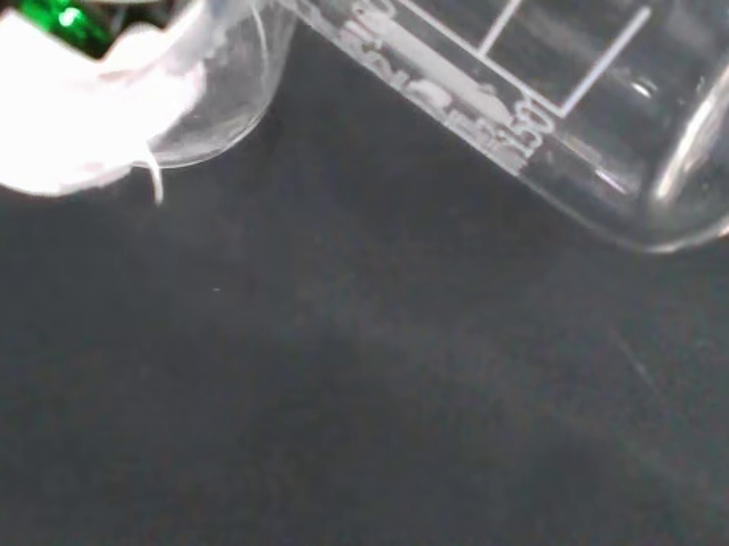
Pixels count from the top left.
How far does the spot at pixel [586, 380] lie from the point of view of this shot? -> 256 mm.
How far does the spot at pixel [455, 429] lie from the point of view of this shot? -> 243 mm.
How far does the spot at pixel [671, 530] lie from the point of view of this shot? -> 250 mm.
